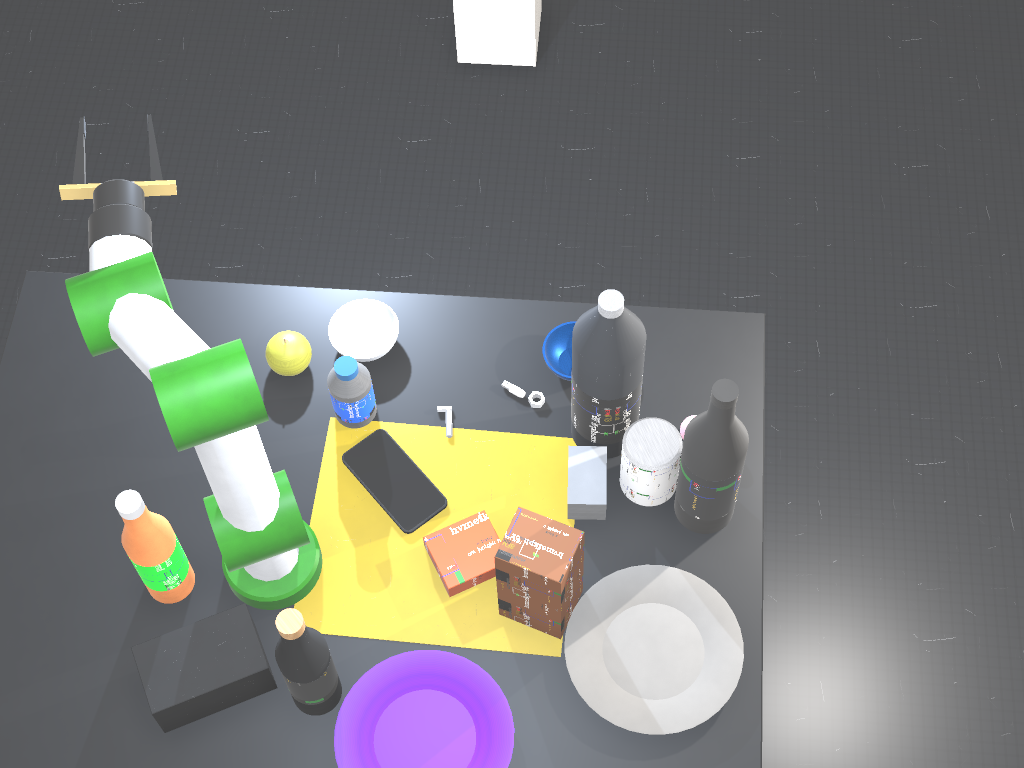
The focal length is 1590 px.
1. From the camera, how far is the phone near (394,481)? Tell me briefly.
6.7 feet, roughly.
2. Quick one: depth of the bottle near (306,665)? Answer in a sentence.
The depth is 5.8 feet.
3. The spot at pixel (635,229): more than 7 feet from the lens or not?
yes
